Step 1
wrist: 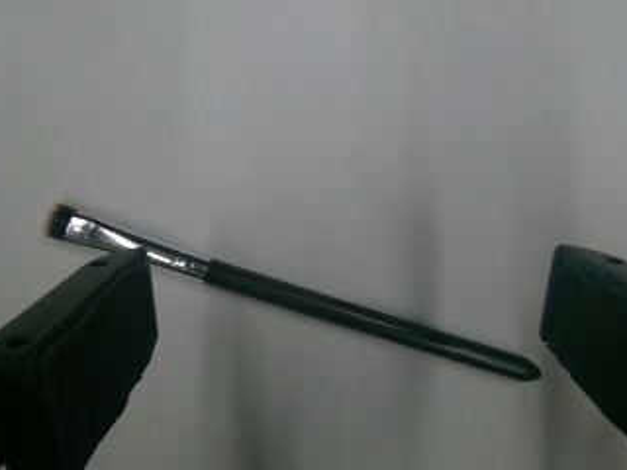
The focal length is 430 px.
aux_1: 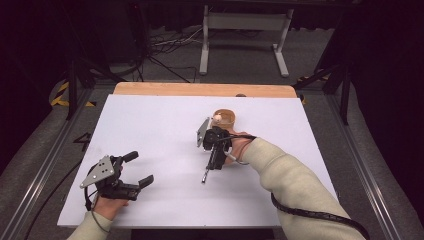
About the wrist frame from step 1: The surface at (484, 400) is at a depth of 13.2 cm.
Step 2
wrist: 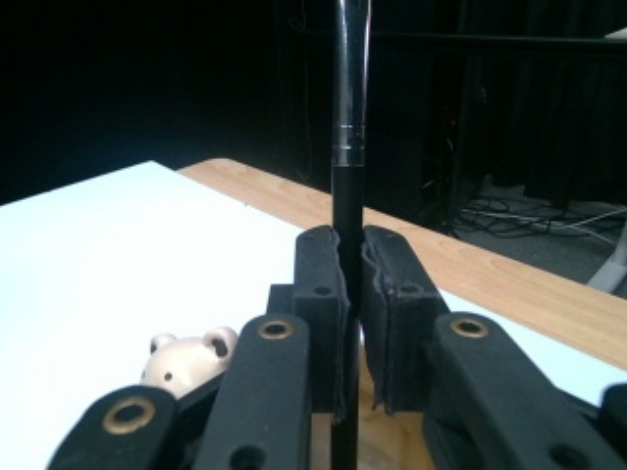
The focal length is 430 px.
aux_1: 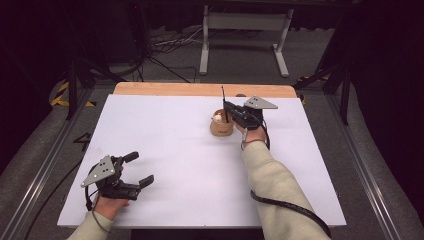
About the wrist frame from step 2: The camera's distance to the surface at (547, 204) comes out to 185.3 cm.
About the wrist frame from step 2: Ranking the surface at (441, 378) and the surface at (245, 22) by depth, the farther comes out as the surface at (245, 22).
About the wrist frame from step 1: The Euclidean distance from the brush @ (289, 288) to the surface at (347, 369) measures 3.1 cm.
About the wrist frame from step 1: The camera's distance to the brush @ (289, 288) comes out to 12.7 cm.
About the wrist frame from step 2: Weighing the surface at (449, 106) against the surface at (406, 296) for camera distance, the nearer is the surface at (406, 296).
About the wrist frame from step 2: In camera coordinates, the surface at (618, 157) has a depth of 166.1 cm.
